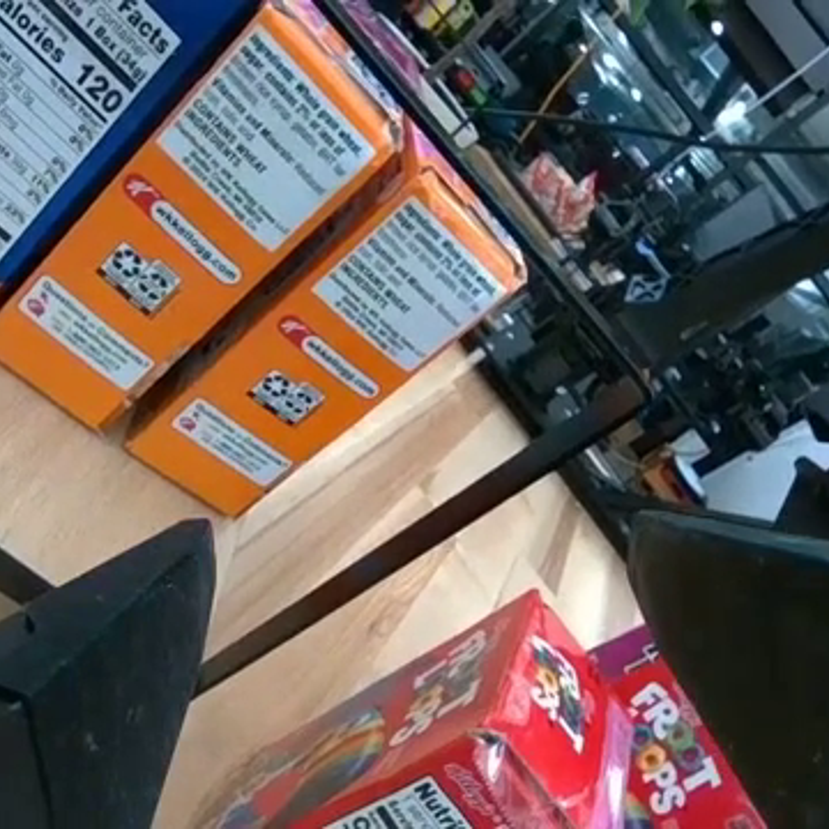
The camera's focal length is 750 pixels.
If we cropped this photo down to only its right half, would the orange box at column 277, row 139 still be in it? no
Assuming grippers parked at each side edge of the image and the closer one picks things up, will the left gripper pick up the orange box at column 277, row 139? yes
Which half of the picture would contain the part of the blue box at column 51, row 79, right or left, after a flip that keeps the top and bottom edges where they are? right
